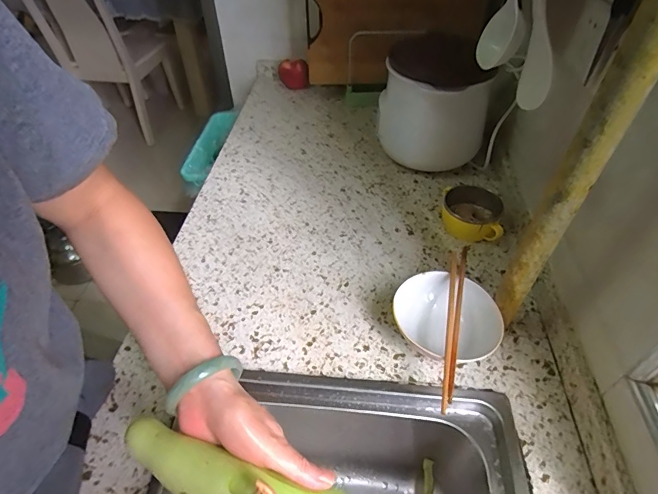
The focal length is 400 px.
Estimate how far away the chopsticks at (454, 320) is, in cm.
50.3
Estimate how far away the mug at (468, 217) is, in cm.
69.1
